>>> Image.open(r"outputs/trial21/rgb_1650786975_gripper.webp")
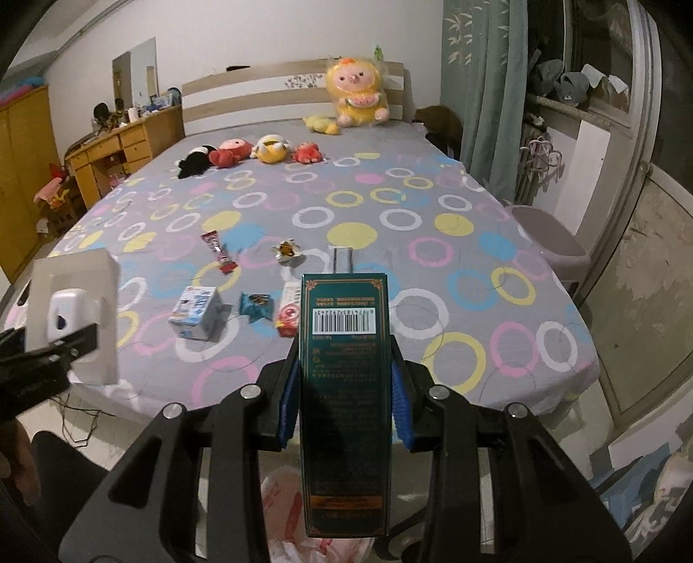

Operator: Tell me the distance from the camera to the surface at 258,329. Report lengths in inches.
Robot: Approx. 15.5 in.
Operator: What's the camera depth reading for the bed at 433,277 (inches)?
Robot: Approx. 19.1 in.
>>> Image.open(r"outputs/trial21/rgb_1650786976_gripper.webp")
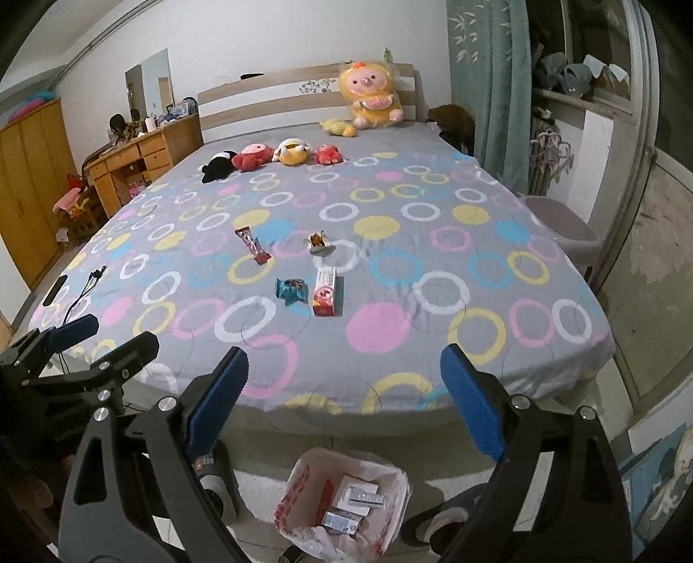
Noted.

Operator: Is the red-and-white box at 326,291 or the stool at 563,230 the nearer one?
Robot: The red-and-white box.
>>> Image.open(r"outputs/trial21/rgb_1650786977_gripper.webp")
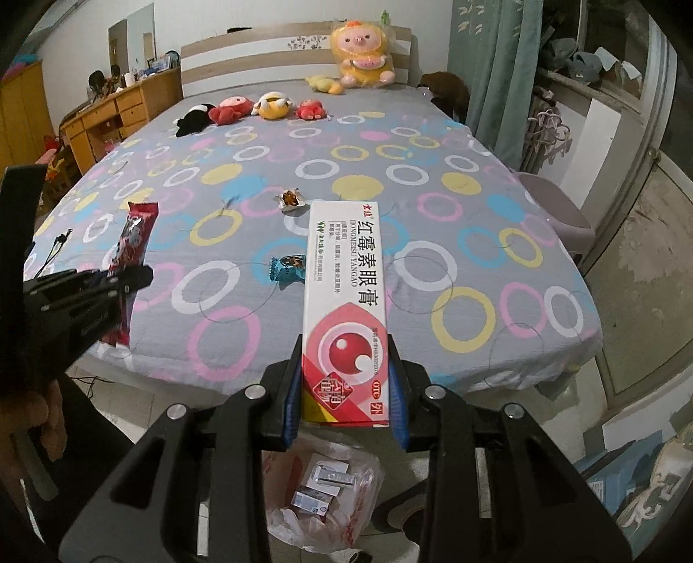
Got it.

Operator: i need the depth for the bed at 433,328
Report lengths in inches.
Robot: Approx. 13.1 in.
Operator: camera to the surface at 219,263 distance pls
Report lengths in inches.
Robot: Approx. 15.6 in.
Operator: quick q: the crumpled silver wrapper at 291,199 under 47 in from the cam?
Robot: Yep.
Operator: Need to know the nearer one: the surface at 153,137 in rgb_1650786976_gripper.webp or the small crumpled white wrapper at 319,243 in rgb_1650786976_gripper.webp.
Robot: The small crumpled white wrapper at 319,243 in rgb_1650786976_gripper.webp.
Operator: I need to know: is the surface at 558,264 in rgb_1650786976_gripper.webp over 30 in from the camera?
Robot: Nope.
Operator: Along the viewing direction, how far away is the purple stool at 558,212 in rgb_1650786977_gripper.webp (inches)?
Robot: Approx. 22.7 in.
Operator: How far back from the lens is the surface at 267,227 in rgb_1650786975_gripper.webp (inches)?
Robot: Approx. 24.3 in.
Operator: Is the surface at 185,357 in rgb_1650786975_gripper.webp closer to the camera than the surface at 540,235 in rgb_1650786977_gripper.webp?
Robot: Yep.
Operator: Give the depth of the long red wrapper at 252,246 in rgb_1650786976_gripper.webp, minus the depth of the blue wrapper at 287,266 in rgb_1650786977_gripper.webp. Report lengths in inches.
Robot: 8.1 in.
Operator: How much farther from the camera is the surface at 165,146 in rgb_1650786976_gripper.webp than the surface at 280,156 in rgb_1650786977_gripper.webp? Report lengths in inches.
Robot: 32.3 in.
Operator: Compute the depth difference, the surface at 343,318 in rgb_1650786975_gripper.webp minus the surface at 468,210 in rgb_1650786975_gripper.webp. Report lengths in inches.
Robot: Approx. -23.1 in.
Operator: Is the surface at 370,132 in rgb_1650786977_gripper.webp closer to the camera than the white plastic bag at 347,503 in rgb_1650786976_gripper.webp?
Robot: Nope.
